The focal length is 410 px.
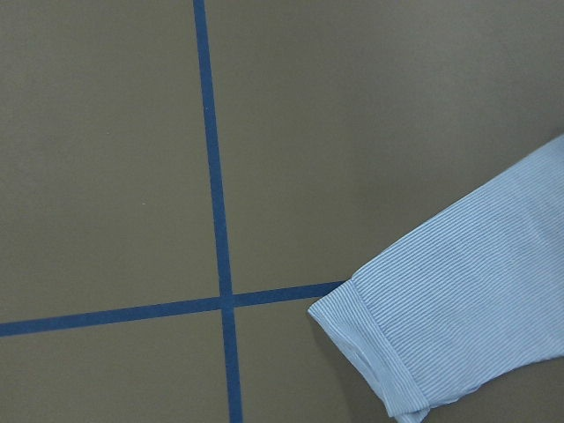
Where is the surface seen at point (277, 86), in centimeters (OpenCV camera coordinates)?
(-0.5, -11.2, 36.1)

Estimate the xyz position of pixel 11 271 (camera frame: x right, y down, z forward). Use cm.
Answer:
(-21.0, 4.5, 31.7)

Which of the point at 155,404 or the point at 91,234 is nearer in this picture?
the point at 155,404

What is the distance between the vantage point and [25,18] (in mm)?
360

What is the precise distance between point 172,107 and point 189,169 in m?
0.06

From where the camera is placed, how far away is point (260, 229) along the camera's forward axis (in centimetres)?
33.5

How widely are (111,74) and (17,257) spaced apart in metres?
0.17

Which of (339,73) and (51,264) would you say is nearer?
(51,264)

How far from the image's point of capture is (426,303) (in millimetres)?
325

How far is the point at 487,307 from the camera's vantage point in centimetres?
33.2

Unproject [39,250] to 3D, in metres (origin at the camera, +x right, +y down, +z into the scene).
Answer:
(-0.191, 0.029, 0.321)

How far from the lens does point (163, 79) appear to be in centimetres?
35.6

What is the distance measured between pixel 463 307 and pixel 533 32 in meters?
0.27

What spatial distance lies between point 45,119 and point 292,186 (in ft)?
0.70

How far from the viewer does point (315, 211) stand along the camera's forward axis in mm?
341

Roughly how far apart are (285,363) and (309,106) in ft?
0.71

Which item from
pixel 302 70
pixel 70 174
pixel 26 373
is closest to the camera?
pixel 26 373

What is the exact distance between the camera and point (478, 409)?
319mm

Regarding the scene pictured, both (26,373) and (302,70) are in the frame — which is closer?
(26,373)

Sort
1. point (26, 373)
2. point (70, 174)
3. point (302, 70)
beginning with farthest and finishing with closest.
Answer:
1. point (302, 70)
2. point (70, 174)
3. point (26, 373)

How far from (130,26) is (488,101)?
12.92 inches

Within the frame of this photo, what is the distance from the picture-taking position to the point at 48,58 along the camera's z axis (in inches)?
13.91

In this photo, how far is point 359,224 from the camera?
1.120 ft
